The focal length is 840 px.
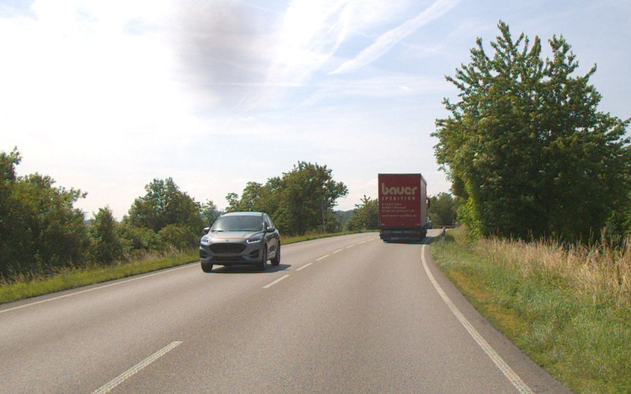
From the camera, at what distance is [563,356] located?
8913 mm

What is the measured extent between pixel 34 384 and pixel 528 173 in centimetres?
3062

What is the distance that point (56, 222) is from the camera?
3058 centimetres

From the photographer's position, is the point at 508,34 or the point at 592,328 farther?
the point at 508,34

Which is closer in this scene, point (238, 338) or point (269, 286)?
point (238, 338)

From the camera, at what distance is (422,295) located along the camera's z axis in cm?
1613

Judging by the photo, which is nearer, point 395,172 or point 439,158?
point 439,158

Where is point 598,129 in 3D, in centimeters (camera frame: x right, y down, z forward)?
(1223, -277, 3561)

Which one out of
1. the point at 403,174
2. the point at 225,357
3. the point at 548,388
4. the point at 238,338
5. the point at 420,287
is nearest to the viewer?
the point at 548,388

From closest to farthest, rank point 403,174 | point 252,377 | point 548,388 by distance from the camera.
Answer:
point 548,388
point 252,377
point 403,174

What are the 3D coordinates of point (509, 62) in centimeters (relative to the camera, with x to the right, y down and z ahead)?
(825, -545, 3537)

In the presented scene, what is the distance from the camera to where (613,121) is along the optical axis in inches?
1484

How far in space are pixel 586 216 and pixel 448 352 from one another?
2777 cm

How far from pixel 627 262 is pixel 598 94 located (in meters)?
18.9

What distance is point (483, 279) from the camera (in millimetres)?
20508

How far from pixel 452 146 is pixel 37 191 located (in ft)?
58.9

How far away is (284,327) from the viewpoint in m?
11.6

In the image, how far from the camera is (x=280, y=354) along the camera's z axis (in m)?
9.29

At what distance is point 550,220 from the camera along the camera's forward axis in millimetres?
40411

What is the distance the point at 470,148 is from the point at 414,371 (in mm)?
27983

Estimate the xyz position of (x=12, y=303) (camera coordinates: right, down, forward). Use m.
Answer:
(-5.53, 1.86, 15.71)

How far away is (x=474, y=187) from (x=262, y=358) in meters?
27.2

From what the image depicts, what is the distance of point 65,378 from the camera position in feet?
26.2
